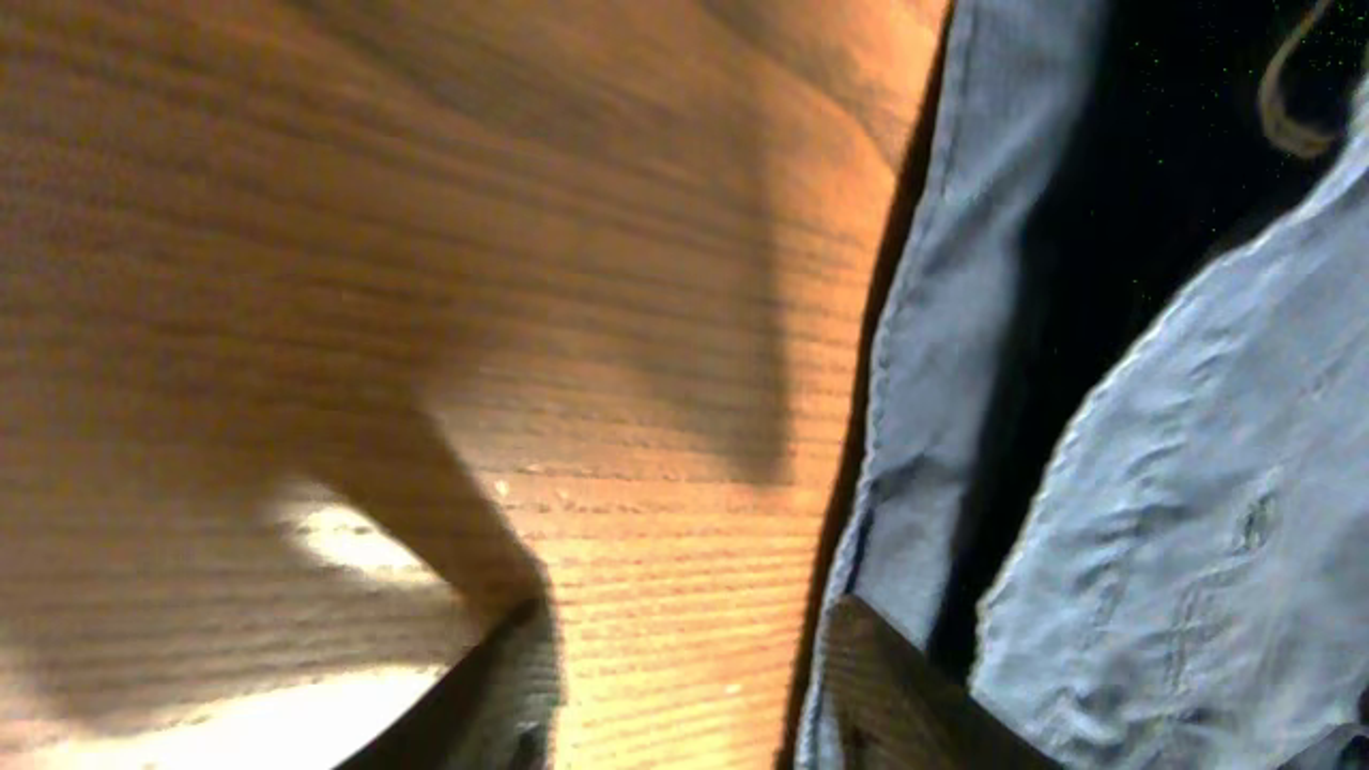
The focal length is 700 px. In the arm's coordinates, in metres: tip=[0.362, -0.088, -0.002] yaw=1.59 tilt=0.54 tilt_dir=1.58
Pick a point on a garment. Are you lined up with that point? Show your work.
Garment: at (1124, 321)
Spot straight below the gripper: (647, 586)
Offset right in the image ≈ 0.099 m
Offset up in the image ≈ 0.026 m
Image right, in the arm's axes = (cos(yaw), sin(yaw)) = (cos(1.59), sin(1.59)) = (-0.019, 1.000)
Image up, in the arm's axes = (-sin(yaw), cos(yaw)) = (-1.000, -0.019)
Move = offset right * image right + offset up * image up = 0.099 * (-0.019, 1.000) + 0.026 * (-1.000, -0.019) = (-0.028, 0.099) m
New position = tip + move = (0.362, -0.088) + (-0.028, 0.099) = (0.334, 0.011) m
Distance to move = sqrt((-0.028)^2 + 0.099^2) = 0.103 m
Lined up (within 0.02 m)? 0.103 >= 0.02, so no
